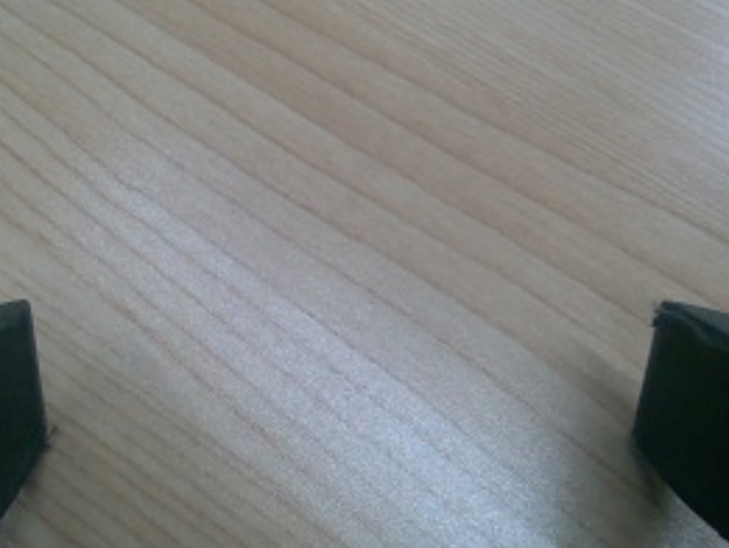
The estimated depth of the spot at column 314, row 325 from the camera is 4.1 inches.
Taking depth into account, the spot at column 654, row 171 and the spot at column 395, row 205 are 2.1 inches apart.
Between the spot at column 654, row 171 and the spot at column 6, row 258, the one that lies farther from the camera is the spot at column 654, row 171.
